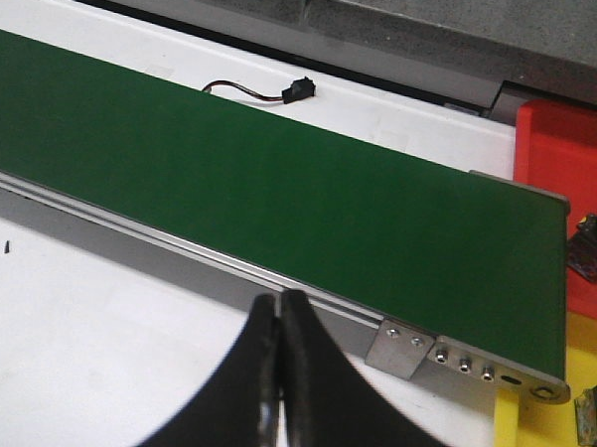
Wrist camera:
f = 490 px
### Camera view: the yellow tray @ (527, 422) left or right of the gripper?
Right

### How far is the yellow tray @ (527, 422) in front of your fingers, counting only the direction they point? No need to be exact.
0.17 metres

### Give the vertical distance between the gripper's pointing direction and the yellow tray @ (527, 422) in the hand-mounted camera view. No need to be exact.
Down: 0.19 metres

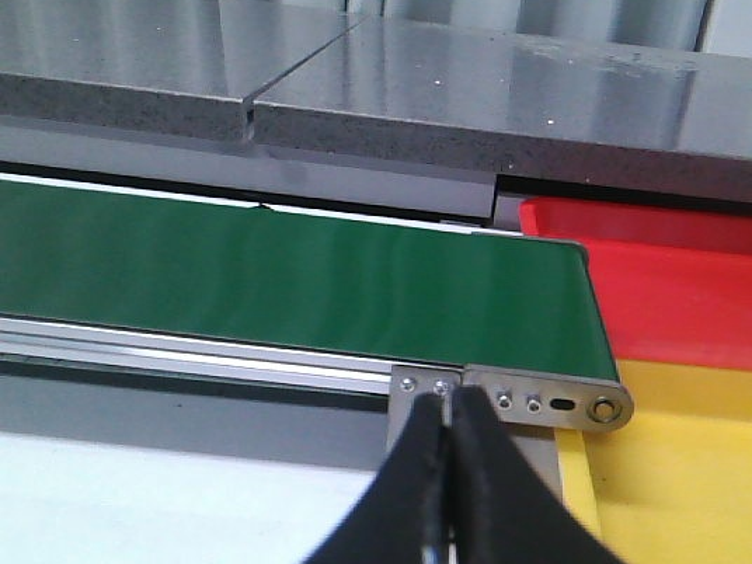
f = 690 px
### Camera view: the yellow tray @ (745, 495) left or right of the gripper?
Right

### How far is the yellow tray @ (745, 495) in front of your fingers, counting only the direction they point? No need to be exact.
0.20 metres

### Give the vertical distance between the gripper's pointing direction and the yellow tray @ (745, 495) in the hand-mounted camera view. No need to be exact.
Down: 0.17 metres

